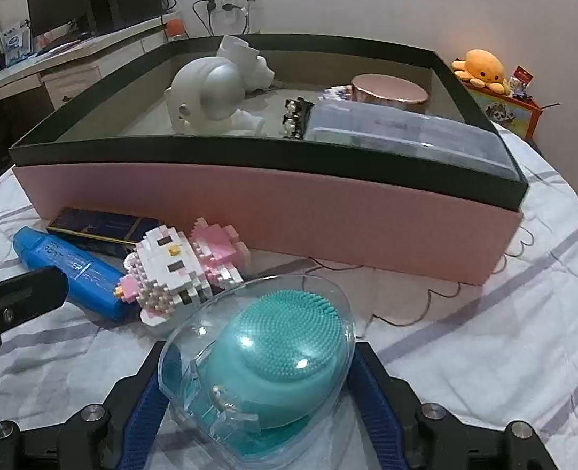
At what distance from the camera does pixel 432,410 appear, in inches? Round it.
about 3 in

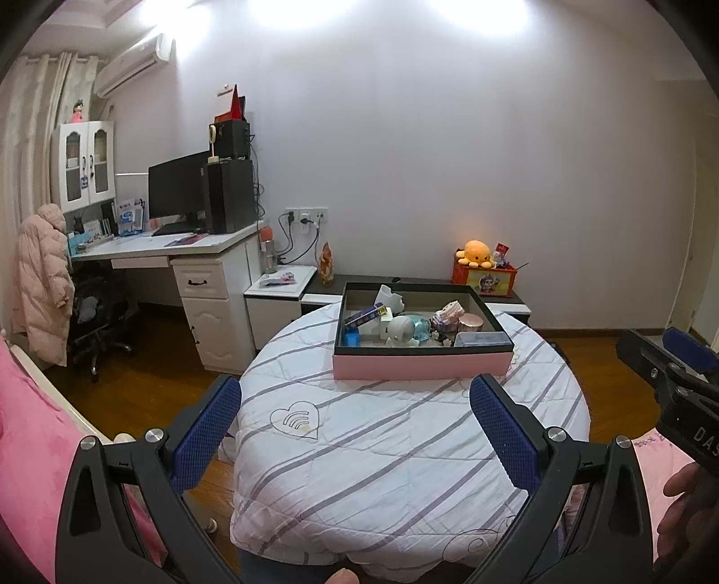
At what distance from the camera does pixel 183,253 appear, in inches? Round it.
about 43 in

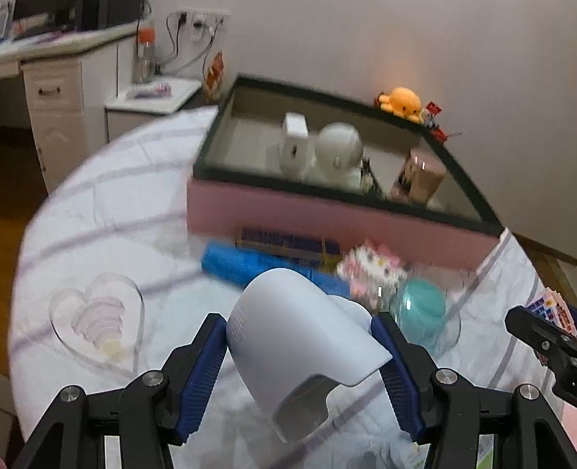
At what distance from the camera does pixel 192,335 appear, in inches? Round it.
about 6 in

